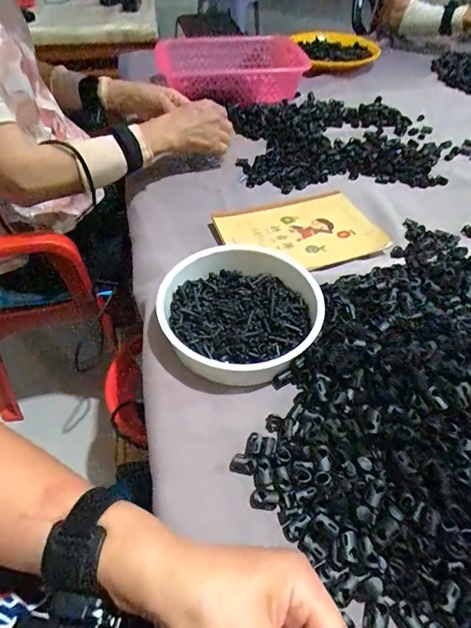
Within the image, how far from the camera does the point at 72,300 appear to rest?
2.440 ft

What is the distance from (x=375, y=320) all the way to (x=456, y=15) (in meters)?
0.991

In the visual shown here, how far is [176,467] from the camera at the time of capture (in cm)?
33.1

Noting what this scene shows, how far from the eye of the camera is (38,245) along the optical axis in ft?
1.890

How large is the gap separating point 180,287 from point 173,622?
29.1 cm

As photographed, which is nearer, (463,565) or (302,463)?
(463,565)

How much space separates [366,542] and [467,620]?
0.233 feet

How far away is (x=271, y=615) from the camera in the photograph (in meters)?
0.215

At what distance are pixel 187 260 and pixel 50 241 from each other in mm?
265

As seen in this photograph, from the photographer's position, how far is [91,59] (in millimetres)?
1367

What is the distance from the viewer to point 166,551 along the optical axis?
23.2 cm

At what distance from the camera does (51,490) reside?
0.845ft

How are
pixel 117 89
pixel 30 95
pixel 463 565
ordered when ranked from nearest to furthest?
pixel 463 565
pixel 30 95
pixel 117 89

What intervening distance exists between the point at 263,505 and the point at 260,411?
81 millimetres

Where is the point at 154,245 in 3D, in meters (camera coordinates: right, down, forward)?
(-0.120, -0.101, 0.590)

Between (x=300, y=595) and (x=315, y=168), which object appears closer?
(x=300, y=595)

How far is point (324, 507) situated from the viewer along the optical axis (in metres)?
0.299

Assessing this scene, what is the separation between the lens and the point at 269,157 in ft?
2.212

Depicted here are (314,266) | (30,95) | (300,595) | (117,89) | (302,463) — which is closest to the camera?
(300,595)

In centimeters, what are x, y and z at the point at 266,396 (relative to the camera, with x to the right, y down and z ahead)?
(2.9, 7.8, 38.0)

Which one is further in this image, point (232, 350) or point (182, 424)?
point (232, 350)

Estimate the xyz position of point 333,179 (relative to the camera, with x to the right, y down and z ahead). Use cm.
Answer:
(15.9, -21.9, 65.2)

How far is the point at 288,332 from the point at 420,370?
126 mm
